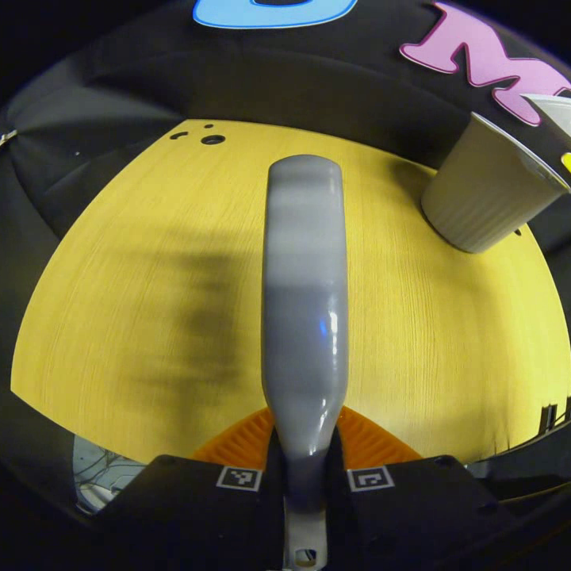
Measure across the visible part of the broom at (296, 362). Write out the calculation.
Actual size ≈ 3.6 cm
Edges: (262, 362), (347, 362)
Size in pixels = 347 − 262 = 85 px
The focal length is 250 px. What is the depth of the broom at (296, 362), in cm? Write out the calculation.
Depth = focal length × actual size / size in pixels = 250 × 3.6 / 85 = 10.6 cm
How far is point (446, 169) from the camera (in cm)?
31.3
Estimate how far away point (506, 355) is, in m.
0.305
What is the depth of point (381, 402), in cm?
24.3
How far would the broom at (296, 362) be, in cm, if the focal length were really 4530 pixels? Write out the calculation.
Depth = focal length × actual size / size in pixels = 4530 × 3.6 / 85 = 191.9 cm
